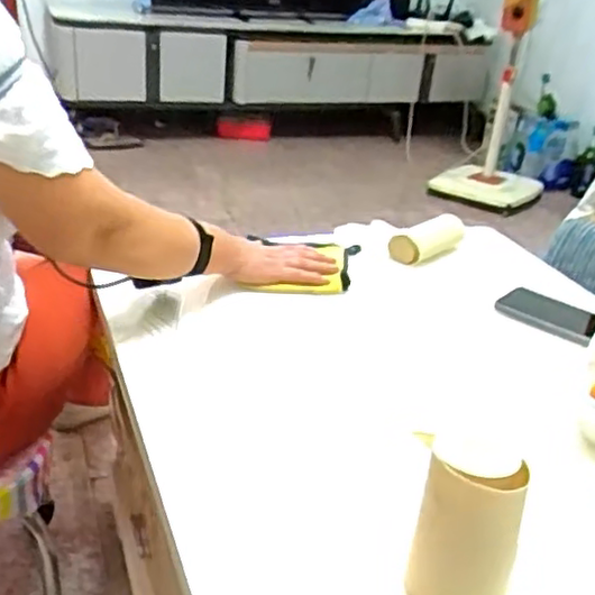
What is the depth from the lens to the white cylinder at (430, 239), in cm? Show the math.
Edge pixels: (389, 256), (465, 226)
Real span across the line of sight ≈ 11.6 cm
Span in the image = √((465 - 389)² + (256 - 226)²) = 82 px
Focal length ≈ 730 px
Depth = focal length × real span / span in the image = 730 × 11.6 / 82 = 103.3 cm
